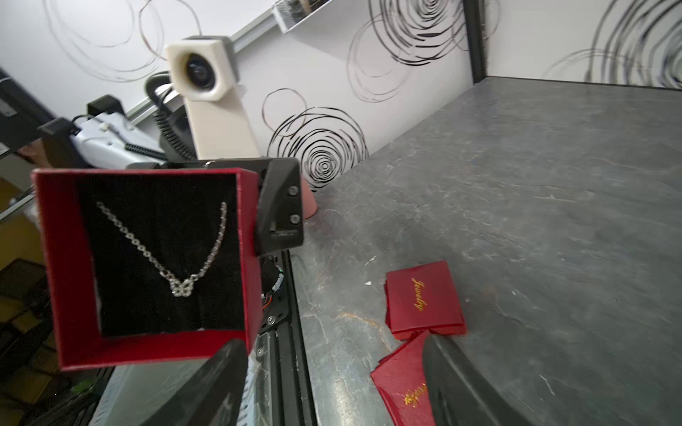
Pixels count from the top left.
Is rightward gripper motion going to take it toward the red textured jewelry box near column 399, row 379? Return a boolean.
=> True
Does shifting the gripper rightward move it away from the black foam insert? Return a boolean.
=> True
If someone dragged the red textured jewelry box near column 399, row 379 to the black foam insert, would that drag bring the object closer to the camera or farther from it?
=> Closer
